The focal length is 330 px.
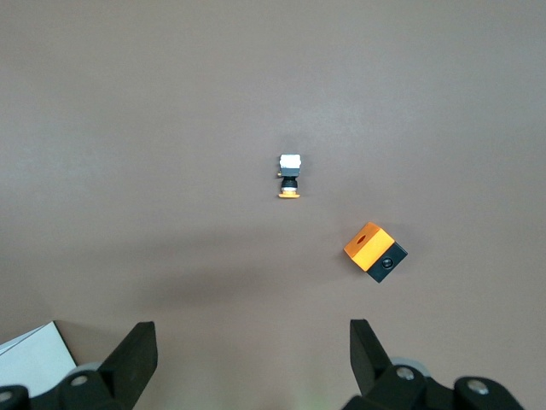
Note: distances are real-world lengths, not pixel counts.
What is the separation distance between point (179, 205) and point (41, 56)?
0.363 m

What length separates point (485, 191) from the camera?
61.1 cm

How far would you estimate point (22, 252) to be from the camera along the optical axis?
0.635m

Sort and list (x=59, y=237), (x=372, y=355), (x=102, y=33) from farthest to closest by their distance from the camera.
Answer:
(x=59, y=237), (x=102, y=33), (x=372, y=355)

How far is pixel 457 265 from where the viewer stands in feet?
2.061

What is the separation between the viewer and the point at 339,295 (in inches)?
25.13

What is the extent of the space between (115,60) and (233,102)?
226 millimetres

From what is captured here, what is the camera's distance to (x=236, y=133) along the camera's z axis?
1.980ft

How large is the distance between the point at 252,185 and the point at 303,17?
0.310m

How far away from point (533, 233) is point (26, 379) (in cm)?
93.5

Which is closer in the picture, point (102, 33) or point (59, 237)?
point (102, 33)

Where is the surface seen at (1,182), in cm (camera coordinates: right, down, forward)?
(-51.8, -4.5, 61.9)

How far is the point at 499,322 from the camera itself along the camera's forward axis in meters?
0.641

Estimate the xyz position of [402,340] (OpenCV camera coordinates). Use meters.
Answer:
(0.252, 0.265, 0.649)

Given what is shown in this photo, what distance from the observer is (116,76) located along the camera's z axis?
23.38 inches

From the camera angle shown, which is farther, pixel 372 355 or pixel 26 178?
pixel 26 178

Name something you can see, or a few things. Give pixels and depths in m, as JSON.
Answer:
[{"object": "orange-yellow-capped button", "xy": [290, 178], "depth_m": 0.590}]

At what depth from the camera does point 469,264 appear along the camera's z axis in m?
0.628
